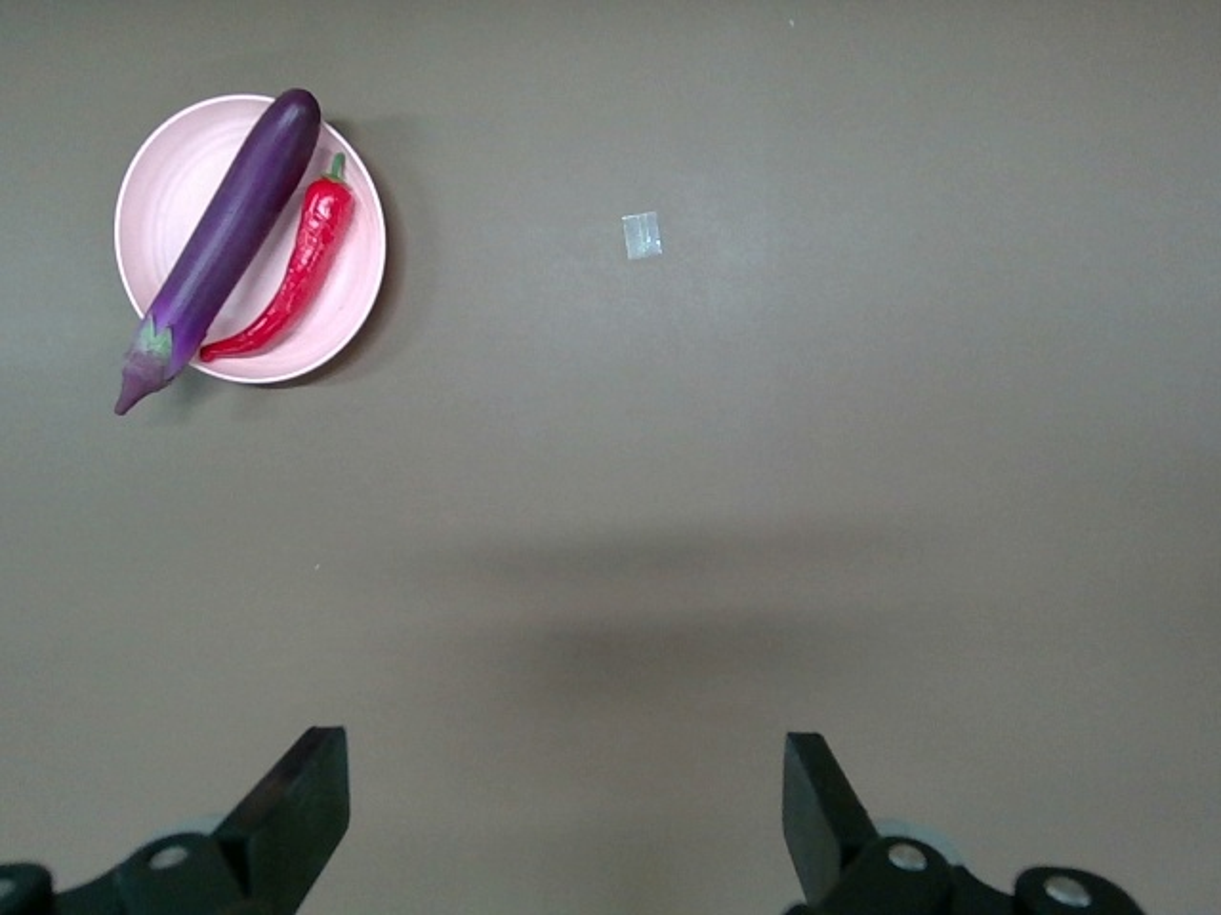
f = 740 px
If an object sitting exactly at the photo's centre swapped places with the eggplant at (273, 157), which way would the eggplant at (273, 157) move, right or left?
right
From which side should air be blown at the red chili at (329, 204) to move it away from the photo's middle, right or left?
right
Would pulling the eggplant at (273, 157) to the left bring it closer to the centre of the photo?
no
